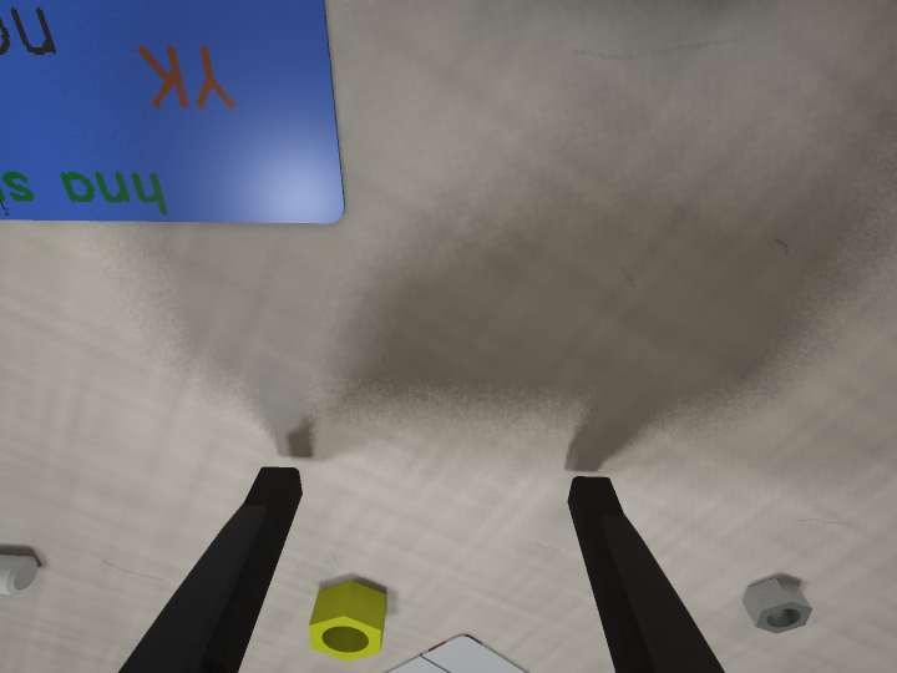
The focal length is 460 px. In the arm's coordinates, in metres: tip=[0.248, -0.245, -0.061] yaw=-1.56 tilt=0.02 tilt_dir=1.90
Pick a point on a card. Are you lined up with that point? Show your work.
Card: at (167, 111)
Spot straight below the gripper: (437, 459)
Gap right in the image: about -0.044 m
Gap up in the image: about 0.071 m
Image right, in the arm's axes = (cos(yaw), sin(yaw)) = (cos(-1.56), sin(-1.56)) = (0.011, -1.000)
Image up, in the arm's axes = (-sin(yaw), cos(yaw)) = (1.000, 0.011)
Move = gap right * image right + gap up * image up = -0.044 * (0.011, -1.000) + 0.071 * (1.000, 0.011) = (0.071, 0.045) m
New position = tip + move = (0.248, -0.245) + (0.071, 0.045) = (0.319, -0.200) m
Length of the move = sqrt(0.071^2 + 0.045^2) = 0.084 m
Lined up (within 0.02 m)? 0.084 >= 0.02, so no
